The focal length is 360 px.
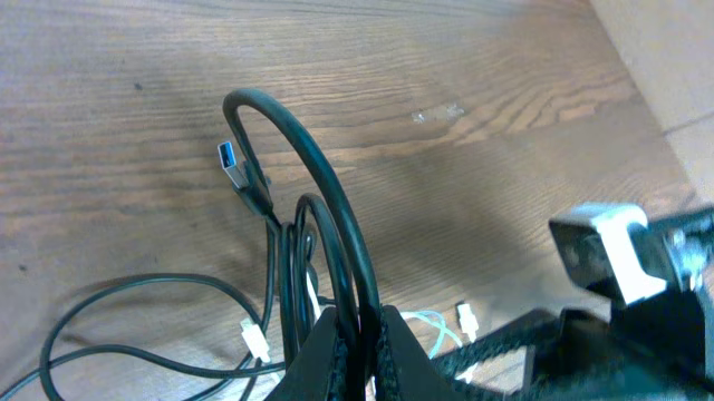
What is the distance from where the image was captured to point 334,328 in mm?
80

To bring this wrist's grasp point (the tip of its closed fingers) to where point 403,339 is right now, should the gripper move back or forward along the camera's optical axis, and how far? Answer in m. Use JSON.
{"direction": "back", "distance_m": 0.021}

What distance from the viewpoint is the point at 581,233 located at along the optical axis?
0.168 metres

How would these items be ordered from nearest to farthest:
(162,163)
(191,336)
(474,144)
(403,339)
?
(403,339), (191,336), (162,163), (474,144)

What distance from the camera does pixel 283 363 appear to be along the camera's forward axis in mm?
289

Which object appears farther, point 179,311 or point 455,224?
point 455,224

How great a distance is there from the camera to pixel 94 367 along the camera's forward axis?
24.2cm

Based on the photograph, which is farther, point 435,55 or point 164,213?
point 435,55

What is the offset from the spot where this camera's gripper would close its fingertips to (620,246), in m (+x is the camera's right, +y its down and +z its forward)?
(0.113, -0.014, 0.059)

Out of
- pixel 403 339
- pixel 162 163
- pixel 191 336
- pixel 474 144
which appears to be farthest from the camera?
pixel 474 144

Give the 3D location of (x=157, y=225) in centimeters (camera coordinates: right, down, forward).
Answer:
(-16.0, 1.9, 28.4)

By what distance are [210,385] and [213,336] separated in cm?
3.4

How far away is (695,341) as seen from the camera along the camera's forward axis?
0.490 feet

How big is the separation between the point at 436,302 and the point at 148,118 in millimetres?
316

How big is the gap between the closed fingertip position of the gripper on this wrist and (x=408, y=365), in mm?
33

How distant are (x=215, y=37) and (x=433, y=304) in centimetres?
34.3

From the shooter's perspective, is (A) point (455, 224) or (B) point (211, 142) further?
(A) point (455, 224)

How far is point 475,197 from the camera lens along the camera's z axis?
43.0 centimetres

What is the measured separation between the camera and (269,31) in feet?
1.263

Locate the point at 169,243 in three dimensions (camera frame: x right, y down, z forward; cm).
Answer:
(-15.1, 3.3, 28.4)

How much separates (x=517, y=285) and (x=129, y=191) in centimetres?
39.9

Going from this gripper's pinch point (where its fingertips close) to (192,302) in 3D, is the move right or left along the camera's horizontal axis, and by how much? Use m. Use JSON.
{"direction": "left", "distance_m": 0.128}

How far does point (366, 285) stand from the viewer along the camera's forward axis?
0.086 metres

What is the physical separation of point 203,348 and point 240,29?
305 mm

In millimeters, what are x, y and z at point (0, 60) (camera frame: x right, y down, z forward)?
(-276, -108, 277)

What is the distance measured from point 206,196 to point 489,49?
45.2 cm

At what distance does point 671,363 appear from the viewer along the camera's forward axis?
14.9 cm
